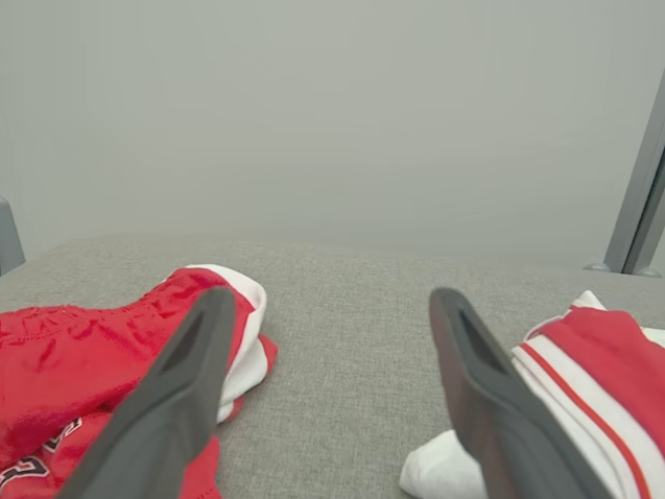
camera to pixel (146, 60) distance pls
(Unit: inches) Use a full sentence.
Pixel (146, 60) is at a depth of 27.7 in.

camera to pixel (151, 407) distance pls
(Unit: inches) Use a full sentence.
Pixel (151, 407) is at a depth of 3.0 in.

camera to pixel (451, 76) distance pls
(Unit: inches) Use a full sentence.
Pixel (451, 76) is at a depth of 25.0 in.

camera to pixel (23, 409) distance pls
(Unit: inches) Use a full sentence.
Pixel (23, 409) is at a depth of 8.4 in.

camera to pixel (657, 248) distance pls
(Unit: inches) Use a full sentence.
Pixel (657, 248) is at a depth of 26.6 in.

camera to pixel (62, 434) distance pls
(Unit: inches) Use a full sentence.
Pixel (62, 434) is at a depth of 8.5 in.

